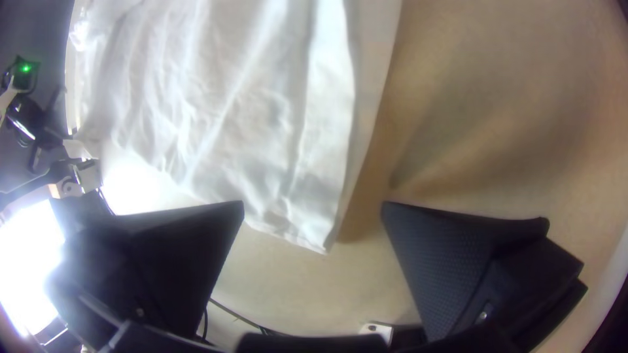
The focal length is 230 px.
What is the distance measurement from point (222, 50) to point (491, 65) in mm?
156

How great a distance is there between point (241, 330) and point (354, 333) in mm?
203

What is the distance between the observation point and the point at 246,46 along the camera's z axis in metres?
0.12

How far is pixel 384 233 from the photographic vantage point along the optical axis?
0.13 meters

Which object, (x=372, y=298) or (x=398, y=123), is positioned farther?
(x=372, y=298)

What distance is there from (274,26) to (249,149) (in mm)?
73

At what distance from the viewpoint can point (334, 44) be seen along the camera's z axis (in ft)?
0.33

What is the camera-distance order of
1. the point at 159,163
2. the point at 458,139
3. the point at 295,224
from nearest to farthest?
the point at 458,139, the point at 295,224, the point at 159,163

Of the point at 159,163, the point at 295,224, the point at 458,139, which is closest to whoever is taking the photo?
the point at 458,139

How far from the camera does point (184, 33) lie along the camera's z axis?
0.450 ft

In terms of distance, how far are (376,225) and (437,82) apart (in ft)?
0.29

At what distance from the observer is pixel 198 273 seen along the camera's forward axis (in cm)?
6.4

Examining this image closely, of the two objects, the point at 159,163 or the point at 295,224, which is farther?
the point at 159,163

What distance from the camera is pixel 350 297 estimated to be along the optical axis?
152 mm

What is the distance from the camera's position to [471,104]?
0.302ft

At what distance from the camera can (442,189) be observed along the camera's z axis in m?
0.11

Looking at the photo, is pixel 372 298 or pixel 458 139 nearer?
pixel 458 139

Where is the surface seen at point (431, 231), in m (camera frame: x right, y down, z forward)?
(0.039, 0.027, 0.064)

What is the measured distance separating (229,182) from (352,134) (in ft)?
0.28

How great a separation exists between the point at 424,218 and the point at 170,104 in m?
0.19

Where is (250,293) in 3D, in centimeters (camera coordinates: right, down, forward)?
(-6.9, 15.4, 19.9)

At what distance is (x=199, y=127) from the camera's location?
0.15m

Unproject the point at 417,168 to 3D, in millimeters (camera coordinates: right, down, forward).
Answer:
(55, 10, 111)
